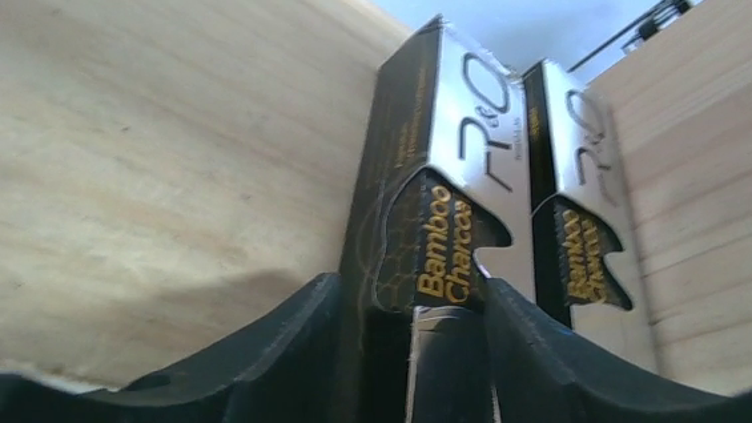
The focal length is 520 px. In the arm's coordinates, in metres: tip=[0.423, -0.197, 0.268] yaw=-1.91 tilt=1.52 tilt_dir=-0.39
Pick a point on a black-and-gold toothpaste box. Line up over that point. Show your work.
Black-and-gold toothpaste box: pixel (439, 217)
Going straight down, the gripper lands at: (410, 288)
Offset right in the picture ~ 0.000 m
Offset up in the picture ~ 0.018 m
Picture right, in the arm's axes = (cos(yaw), sin(yaw)) = (cos(-1.91), sin(-1.91)) = (-0.333, -0.943)
Picture up, in the arm's axes = (-sin(yaw), cos(yaw)) = (0.943, -0.333)
Move = offset right * picture right + offset up * picture up = 0.000 * (-0.333, -0.943) + 0.018 * (0.943, -0.333) = (0.017, -0.006) m
New position = tip + move = (0.423, -0.197) + (0.017, -0.006) = (0.440, -0.203) m
Length of the move = sqrt(0.017**2 + (-0.006)**2) = 0.018 m
Lined up before moving (within 0.02 m)? 0.018 < 0.02, so yes
